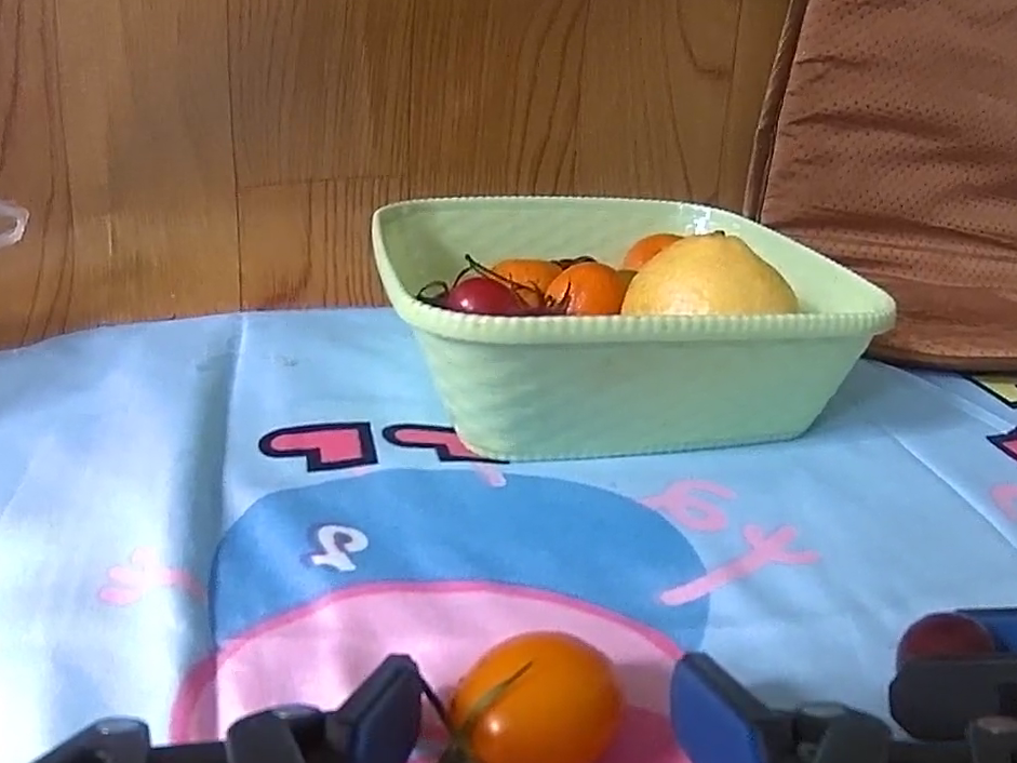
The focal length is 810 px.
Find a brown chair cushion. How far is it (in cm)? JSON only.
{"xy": [949, 139], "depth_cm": 43.5}
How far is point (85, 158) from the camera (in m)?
0.32
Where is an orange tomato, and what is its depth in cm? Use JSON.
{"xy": [535, 711], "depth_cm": 14.3}
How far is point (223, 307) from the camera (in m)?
0.36
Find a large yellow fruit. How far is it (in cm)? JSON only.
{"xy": [714, 271], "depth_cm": 25.6}
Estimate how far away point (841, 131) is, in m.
0.42
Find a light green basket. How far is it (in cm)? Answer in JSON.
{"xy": [529, 389], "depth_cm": 23.1}
